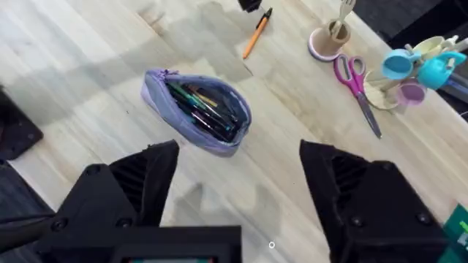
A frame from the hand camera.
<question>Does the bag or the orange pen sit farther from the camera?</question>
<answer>orange pen</answer>
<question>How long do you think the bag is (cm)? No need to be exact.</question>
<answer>21</answer>
